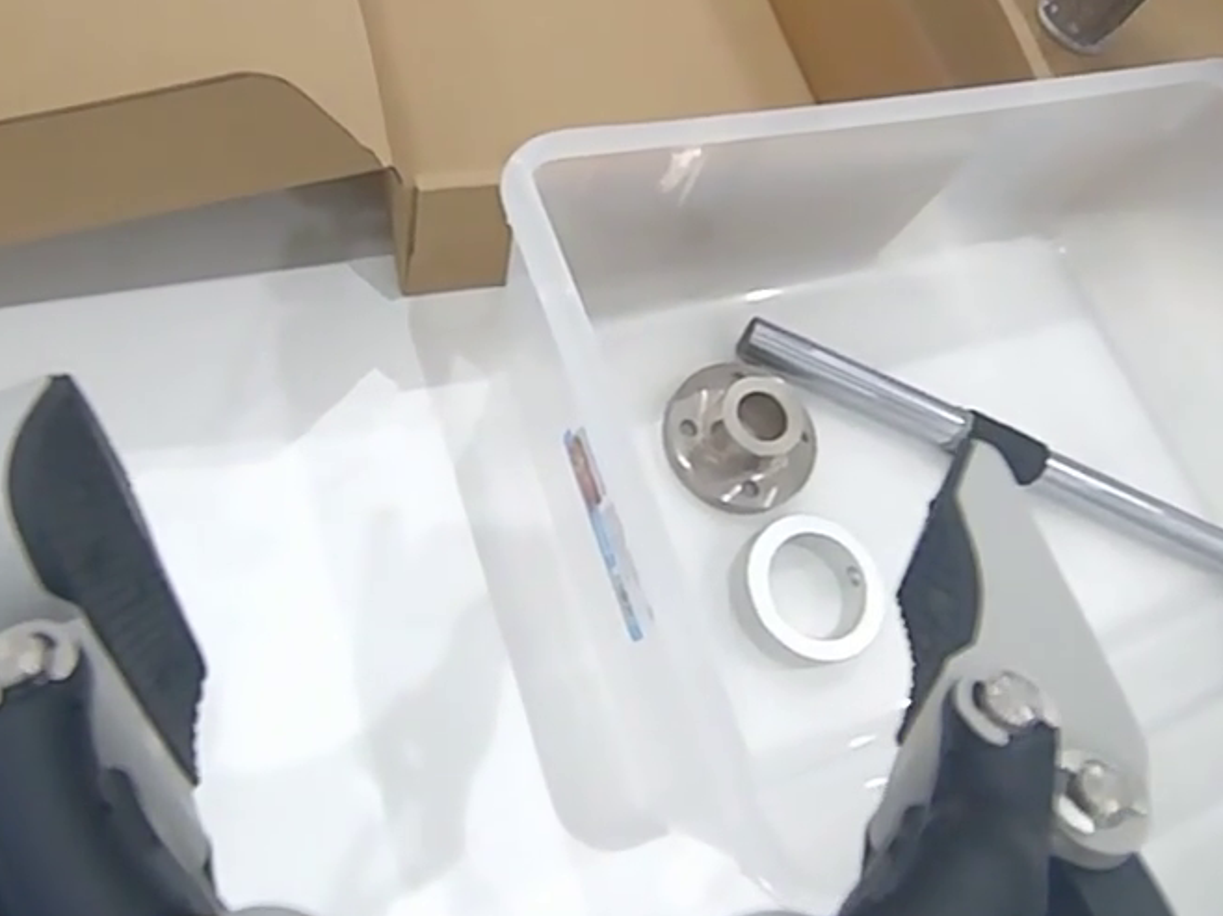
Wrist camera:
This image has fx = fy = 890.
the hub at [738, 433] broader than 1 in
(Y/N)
Y
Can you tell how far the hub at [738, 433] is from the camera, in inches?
12.0
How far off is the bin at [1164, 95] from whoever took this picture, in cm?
31.7
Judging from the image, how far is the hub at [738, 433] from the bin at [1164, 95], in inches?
8.1
